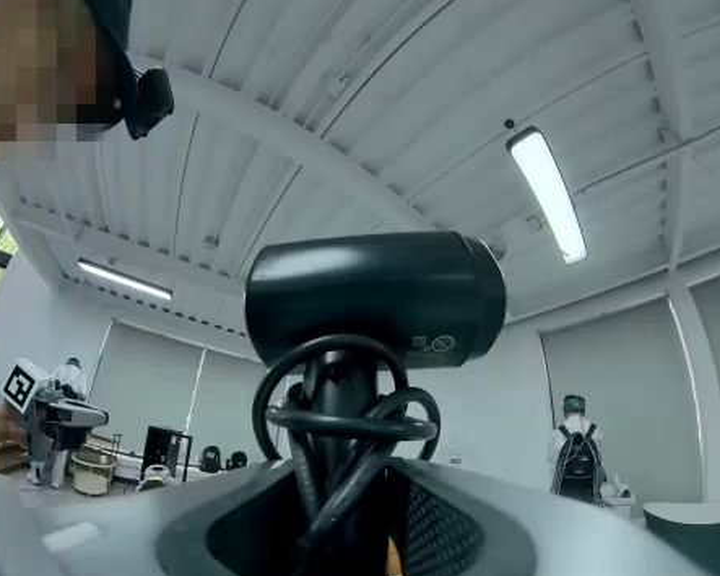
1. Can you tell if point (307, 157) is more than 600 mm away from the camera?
Yep.
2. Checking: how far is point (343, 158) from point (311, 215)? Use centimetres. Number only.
59
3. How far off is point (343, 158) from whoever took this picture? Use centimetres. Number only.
152
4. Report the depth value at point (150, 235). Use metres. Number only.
2.10
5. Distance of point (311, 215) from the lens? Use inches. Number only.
78
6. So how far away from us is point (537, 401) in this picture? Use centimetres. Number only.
233
